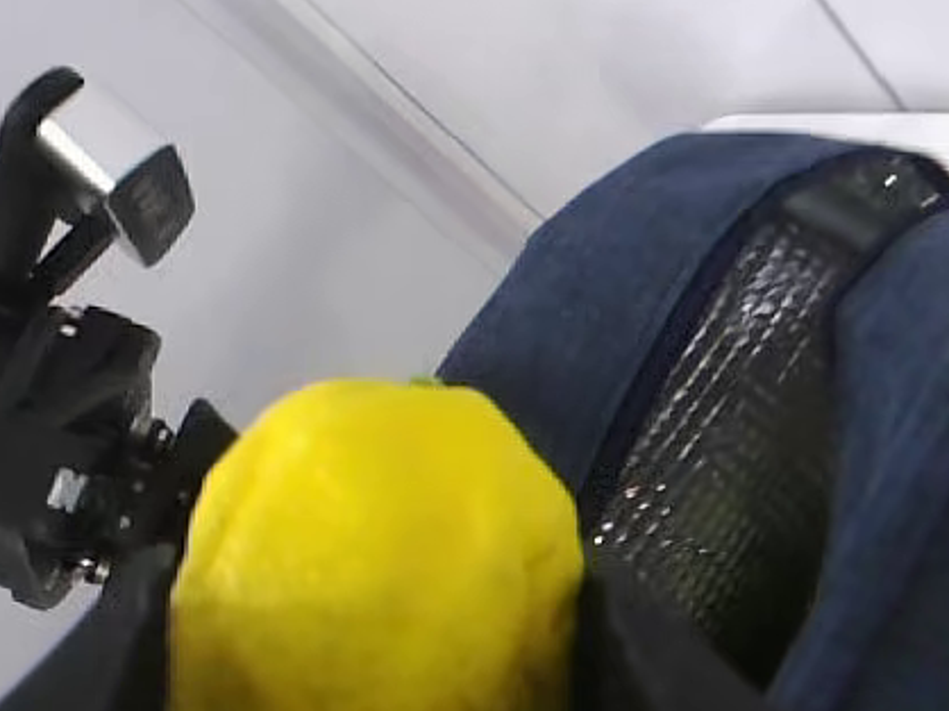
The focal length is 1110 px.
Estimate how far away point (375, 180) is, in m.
0.95
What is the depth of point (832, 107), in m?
0.52
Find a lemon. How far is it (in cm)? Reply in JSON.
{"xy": [378, 584], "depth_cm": 9.4}
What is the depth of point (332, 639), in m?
0.09
